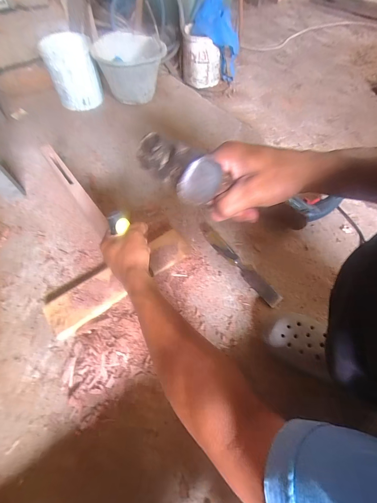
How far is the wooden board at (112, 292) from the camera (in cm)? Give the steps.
Opposite edges: (49, 326), (184, 243)
True size ≈ 38.3 cm
Apparent size = sqrt((184 - 49)^2 + (326 - 243)^2) = 158 px
Focal length ≈ 250 px
Distance = focal length * true size / apparent size = 250 * 38.3 / 158 = 60.6 cm
